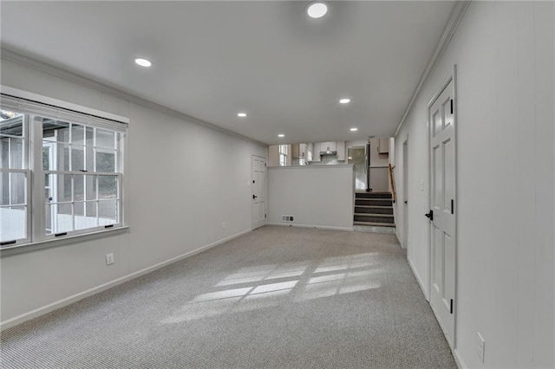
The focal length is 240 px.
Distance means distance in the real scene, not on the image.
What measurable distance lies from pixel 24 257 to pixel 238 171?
3828 millimetres

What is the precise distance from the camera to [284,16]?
5.43 feet

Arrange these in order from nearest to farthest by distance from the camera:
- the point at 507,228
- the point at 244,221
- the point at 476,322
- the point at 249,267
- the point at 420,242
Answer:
the point at 507,228, the point at 476,322, the point at 420,242, the point at 249,267, the point at 244,221

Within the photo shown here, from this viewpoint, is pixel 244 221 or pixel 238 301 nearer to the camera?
pixel 238 301

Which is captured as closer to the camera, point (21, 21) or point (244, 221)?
point (21, 21)

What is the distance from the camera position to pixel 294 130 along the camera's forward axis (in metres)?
5.10

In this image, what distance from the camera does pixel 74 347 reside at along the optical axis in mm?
1832

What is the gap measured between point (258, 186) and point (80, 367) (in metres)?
5.25

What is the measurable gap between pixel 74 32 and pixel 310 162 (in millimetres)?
9324

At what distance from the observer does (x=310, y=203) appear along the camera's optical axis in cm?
677

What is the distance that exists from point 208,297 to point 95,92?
2675mm

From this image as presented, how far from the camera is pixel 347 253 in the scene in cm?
429

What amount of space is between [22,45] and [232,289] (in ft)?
9.84

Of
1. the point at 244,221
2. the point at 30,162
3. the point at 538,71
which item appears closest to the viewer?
the point at 538,71

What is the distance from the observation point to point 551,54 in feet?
2.66

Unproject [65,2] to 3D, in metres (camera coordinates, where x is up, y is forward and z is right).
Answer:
(1.17, 1.53, -1.36)

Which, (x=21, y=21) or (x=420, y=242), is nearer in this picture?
(x=21, y=21)

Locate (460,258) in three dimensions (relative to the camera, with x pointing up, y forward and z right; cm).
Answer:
(-51, 166, 126)

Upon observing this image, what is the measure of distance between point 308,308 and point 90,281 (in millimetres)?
2431

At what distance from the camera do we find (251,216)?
20.4 ft

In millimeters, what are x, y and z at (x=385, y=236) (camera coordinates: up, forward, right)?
(-1194, 5531, 2497)

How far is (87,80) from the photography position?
2.62 metres

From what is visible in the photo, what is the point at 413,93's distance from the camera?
3.02 meters
